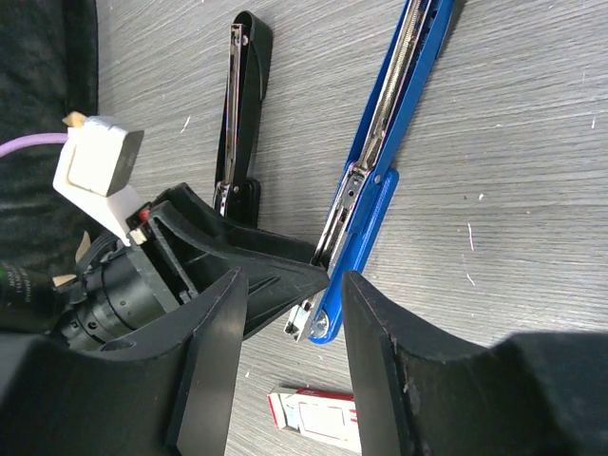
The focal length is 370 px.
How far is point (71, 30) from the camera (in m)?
0.500
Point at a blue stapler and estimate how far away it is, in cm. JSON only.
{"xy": [427, 21], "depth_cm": 21.0}
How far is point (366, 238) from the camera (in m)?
0.262
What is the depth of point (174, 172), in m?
0.425
